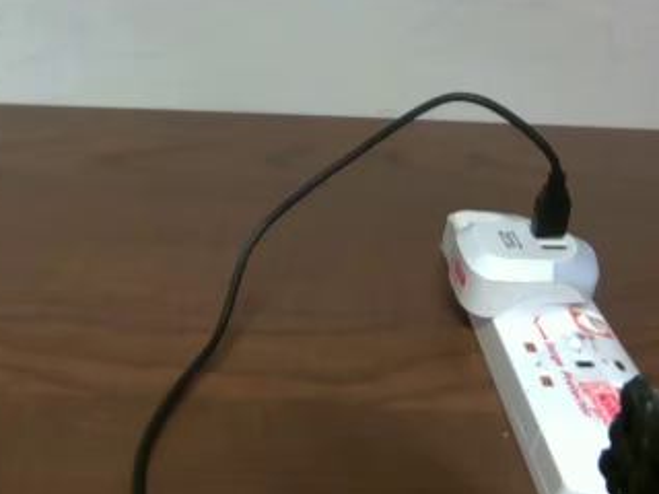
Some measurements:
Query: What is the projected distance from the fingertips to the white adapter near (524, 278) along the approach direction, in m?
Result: around 0.215 meters
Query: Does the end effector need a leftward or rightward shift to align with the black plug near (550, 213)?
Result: right
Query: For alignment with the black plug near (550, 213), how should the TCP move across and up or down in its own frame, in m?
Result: 0.145 meters right, then 0.068 meters down
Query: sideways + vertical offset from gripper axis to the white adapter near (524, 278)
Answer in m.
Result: 0.129 meters right, then 0.095 meters down
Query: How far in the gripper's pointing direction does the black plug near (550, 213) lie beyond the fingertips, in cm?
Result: around 23.5 centimeters
